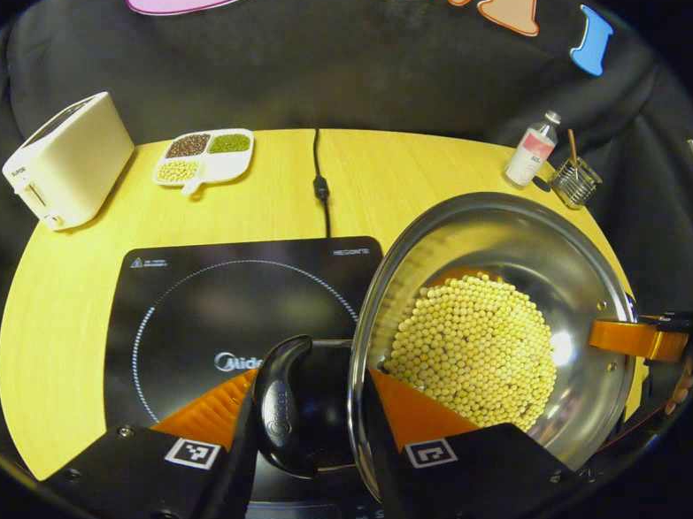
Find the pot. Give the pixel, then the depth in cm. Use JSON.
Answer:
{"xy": [508, 240], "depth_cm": 19.7}

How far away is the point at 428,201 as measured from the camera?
15.47 inches

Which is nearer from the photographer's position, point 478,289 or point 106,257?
point 478,289

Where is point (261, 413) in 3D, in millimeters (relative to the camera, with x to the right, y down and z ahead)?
(-34, 75, 101)

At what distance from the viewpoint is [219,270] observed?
229mm

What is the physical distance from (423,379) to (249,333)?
0.439ft

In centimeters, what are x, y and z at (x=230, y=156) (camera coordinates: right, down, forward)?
(-16.9, -17.5, 37.1)

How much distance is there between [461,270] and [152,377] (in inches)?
10.26

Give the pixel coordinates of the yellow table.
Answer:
(66, 301)

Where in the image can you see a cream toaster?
(66, 159)

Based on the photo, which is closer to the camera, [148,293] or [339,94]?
[148,293]

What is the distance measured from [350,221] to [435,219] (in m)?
0.193

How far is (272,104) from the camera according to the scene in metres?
0.407

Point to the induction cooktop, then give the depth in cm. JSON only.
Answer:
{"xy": [208, 301], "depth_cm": 21.1}

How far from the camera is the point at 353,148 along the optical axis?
0.446 metres

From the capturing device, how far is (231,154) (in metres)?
0.375

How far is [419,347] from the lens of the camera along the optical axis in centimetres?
18.2

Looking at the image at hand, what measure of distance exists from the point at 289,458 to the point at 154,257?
0.751ft

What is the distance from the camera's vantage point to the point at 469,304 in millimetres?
205

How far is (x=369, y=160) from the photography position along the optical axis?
43.1 cm

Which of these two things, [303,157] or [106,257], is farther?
[303,157]
